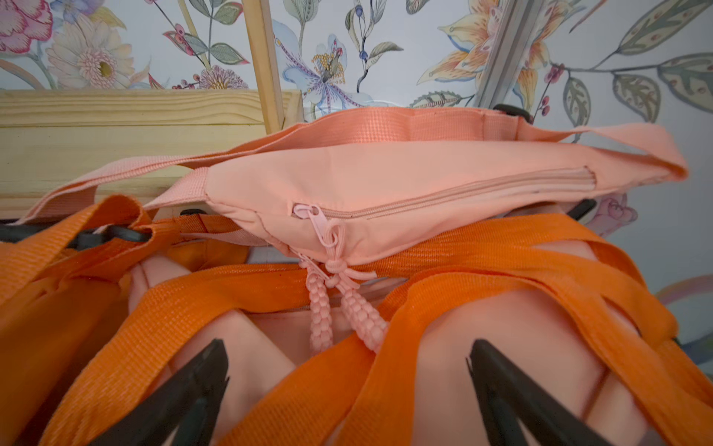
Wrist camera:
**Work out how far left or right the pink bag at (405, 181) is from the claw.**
Just about 4.0 cm right.

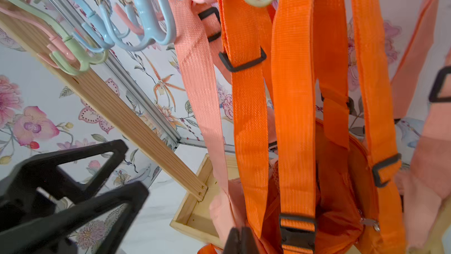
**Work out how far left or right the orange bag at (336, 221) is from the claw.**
Just about 17.6 cm right.

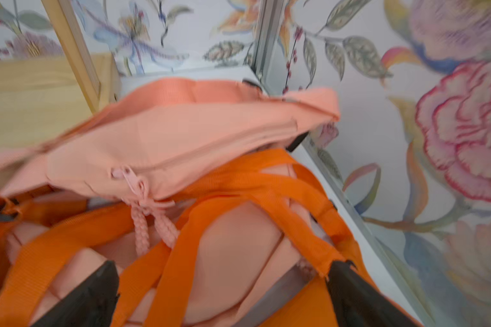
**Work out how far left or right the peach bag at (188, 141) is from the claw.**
Just about 4.1 cm left.

